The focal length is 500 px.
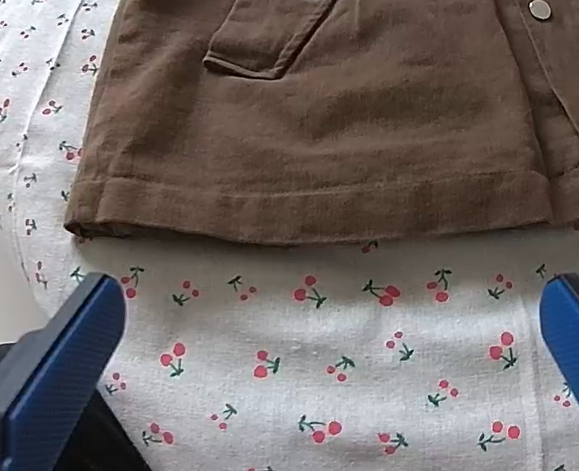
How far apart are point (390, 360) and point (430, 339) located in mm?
20

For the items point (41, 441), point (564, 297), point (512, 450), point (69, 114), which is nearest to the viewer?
point (41, 441)

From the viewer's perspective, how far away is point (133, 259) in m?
0.247

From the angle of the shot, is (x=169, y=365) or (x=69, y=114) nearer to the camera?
(x=169, y=365)

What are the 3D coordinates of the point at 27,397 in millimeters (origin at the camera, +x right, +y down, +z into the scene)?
(-46, 30, 76)

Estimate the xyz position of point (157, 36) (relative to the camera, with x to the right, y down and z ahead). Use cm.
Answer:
(-8.3, -11.8, 28.0)

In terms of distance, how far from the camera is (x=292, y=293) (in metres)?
0.236

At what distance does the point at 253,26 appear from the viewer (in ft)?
0.917

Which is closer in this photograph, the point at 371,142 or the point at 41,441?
the point at 41,441

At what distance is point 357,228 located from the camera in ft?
0.743

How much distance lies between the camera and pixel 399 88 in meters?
0.241

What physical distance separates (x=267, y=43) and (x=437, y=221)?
141 millimetres

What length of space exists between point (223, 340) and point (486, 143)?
155 millimetres

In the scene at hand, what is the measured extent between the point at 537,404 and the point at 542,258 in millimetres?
73

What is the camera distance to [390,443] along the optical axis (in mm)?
201

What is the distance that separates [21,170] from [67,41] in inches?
3.97

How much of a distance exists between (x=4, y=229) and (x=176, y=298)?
5.28 inches

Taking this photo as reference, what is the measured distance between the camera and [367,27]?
0.259 meters

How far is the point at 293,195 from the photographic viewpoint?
235 mm

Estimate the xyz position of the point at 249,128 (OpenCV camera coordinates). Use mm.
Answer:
(-21, -55, 254)

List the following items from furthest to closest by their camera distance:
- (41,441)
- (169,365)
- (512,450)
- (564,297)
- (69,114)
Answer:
(69,114) > (169,365) > (512,450) > (564,297) > (41,441)

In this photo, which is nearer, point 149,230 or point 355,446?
point 355,446

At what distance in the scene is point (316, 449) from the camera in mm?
204
